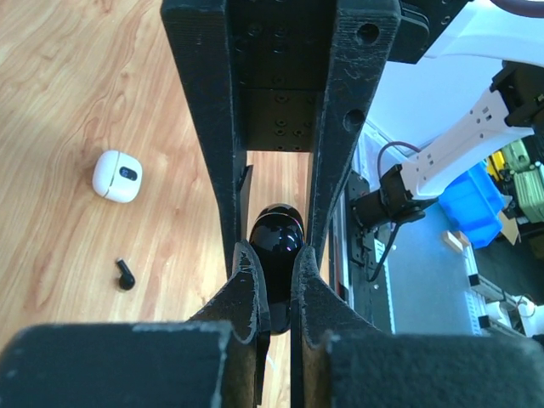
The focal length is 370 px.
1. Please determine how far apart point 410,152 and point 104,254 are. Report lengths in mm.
About 829 mm, straight-line.
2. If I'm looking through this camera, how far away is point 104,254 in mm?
357 mm from the camera.
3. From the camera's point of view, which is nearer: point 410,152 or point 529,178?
Pretty sure it's point 410,152.
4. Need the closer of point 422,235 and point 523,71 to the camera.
Point 523,71 is closest.
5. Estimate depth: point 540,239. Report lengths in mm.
The depth is 4060 mm.
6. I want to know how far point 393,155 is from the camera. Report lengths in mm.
Point 393,155 sits about 916 mm away.
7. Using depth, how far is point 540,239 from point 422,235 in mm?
Approximately 4222 mm.
